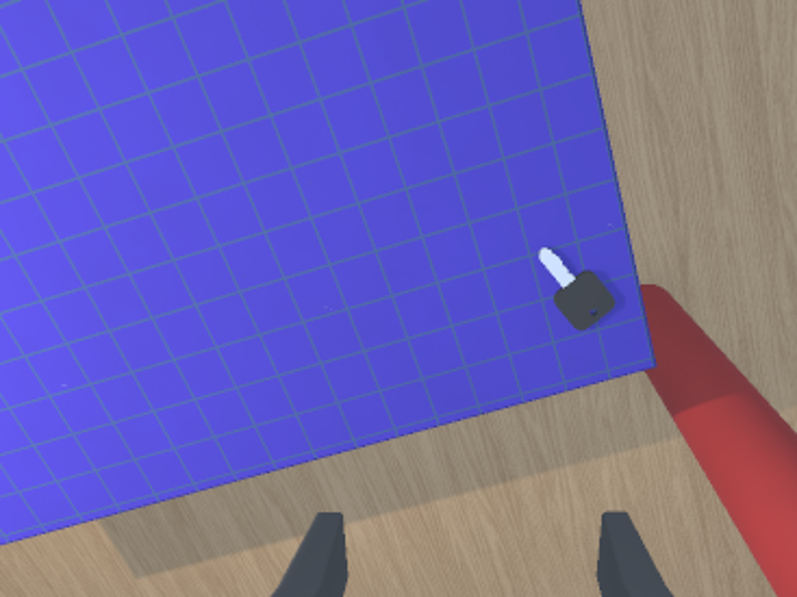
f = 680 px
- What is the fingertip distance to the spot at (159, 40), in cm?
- 32 cm
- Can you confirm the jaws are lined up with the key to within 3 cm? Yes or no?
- no
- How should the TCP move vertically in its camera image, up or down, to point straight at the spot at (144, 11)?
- up
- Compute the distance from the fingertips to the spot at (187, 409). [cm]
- 33 cm
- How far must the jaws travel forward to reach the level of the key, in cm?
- 27 cm
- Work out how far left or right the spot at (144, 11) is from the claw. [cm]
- left 15 cm
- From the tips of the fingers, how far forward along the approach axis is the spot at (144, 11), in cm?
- 27 cm
